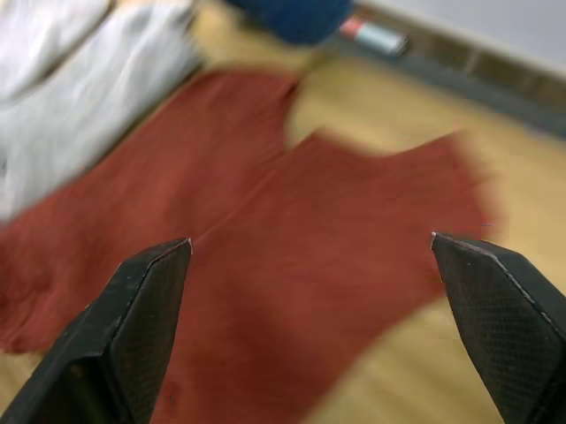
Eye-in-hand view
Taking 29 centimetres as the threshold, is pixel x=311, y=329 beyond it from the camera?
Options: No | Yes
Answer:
No
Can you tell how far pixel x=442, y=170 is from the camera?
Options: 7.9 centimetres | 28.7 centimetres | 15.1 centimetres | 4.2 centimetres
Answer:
15.1 centimetres
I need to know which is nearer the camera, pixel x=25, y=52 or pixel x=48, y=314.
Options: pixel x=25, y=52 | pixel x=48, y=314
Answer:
pixel x=48, y=314
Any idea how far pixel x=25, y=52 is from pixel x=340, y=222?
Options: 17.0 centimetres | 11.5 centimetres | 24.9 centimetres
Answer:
24.9 centimetres
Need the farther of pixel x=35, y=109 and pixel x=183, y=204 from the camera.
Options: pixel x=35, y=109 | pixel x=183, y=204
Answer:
pixel x=35, y=109
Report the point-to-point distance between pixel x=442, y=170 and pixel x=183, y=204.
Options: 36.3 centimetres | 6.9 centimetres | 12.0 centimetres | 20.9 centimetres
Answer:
12.0 centimetres
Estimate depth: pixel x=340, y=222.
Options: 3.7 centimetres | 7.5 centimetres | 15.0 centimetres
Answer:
15.0 centimetres
